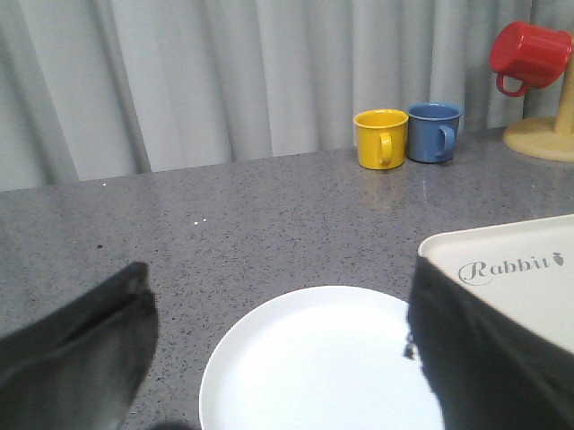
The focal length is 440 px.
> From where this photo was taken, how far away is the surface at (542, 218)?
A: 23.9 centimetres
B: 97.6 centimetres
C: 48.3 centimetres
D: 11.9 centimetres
C
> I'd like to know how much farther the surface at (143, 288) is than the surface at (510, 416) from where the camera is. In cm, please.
2.4 centimetres
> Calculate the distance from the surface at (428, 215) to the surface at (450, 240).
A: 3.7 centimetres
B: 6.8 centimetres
B
